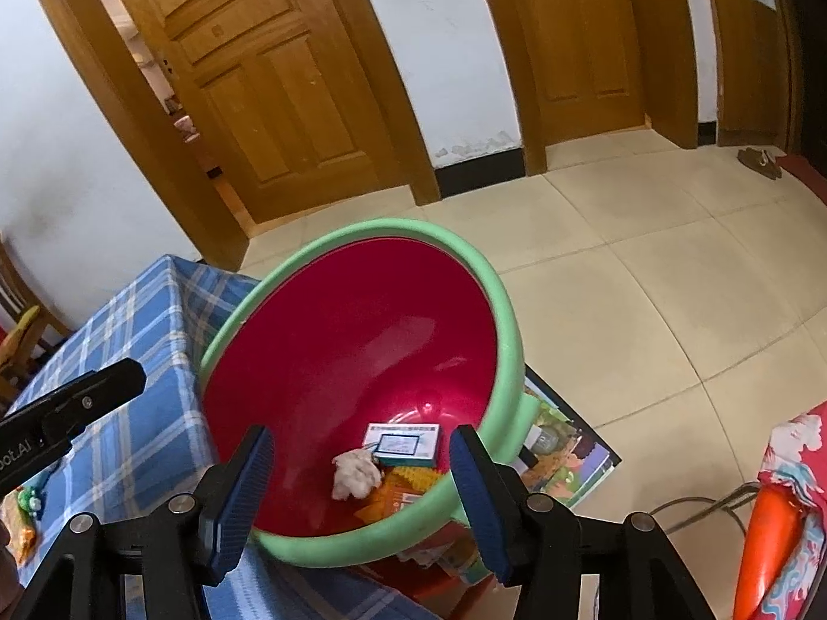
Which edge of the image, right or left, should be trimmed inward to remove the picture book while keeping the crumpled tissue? right
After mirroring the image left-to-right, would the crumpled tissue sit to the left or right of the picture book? right
